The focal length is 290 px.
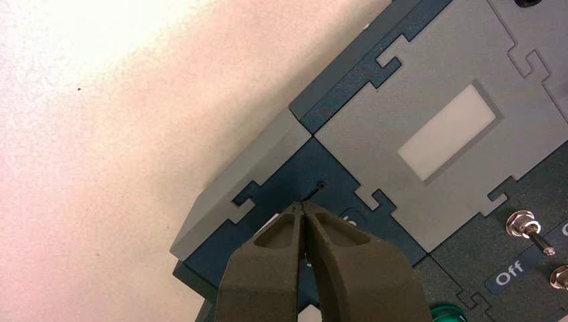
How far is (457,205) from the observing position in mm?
160

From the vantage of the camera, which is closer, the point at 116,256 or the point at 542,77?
the point at 542,77

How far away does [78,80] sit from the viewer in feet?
0.689

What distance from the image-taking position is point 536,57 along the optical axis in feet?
0.458

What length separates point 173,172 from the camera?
234mm

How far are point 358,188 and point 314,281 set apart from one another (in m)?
0.061

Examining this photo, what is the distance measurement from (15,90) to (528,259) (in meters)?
0.362

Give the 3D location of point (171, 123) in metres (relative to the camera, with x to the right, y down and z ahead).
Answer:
(-0.086, -0.030, 0.222)

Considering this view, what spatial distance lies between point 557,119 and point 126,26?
0.268 m

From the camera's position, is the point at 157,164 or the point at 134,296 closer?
the point at 157,164

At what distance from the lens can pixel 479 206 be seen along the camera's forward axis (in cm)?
16.1

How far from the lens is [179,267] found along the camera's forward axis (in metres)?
0.160

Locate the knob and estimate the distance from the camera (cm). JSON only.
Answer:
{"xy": [322, 185], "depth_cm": 15.1}

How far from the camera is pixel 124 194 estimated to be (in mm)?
236

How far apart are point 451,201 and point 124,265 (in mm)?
262

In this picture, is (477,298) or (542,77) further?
(477,298)

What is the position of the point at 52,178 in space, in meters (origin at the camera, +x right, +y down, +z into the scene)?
(-0.184, 0.013, 0.229)

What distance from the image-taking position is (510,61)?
0.458ft
